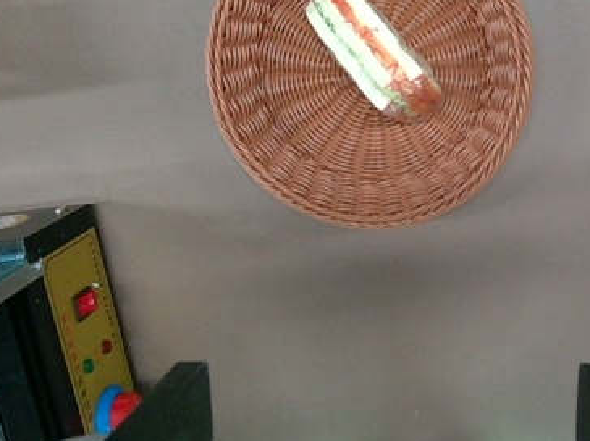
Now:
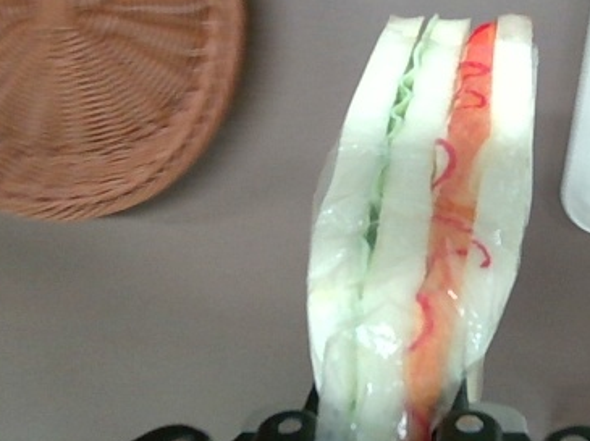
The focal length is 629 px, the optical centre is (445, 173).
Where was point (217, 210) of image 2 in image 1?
[501, 198]
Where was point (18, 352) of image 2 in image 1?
[356, 344]
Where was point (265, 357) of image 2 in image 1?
[548, 302]
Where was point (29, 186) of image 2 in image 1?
[378, 206]
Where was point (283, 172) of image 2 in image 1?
[547, 157]
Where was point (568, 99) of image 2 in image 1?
out of view
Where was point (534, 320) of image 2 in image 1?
out of view
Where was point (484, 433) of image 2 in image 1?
on the gripper
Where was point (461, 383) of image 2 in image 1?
on the gripper
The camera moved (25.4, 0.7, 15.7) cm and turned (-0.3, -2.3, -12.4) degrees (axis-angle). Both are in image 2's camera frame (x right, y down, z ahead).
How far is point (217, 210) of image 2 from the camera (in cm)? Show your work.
In image 1: (501, 198)
Lens distortion: small
Without the rotation = (501, 198) rotated by (0.3, 2.3, 12.4) degrees = (520, 209)
Shift in x = 520 - 217 = 303 px
Pixels from centre = 520 - 445 = 75 px
Depth = (focal length * move right - pixels from centre * move ahead) / shift = (629 * 25.4 - 75 * 15.7) / 303 = (15976.6 - 1177.5) / 303 = 14799.1 / 303 = 48.8 cm
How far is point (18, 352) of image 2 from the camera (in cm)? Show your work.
In image 1: (356, 344)
Lens distortion: small
Without the rotation = (356, 344) rotated by (0.3, 2.3, 12.4) degrees = (348, 319)
Shift in x = 348 - 18 = 330 px
Pixels from centre = 348 - 445 = -97 px
Depth = (focal length * move right - pixels from centre * move ahead) / shift = (629 * 25.4 - (-97) * 15.7) / 330 = (15976.6 - (-1522.9)) / 330 = 17499.5 / 330 = 53.0 cm
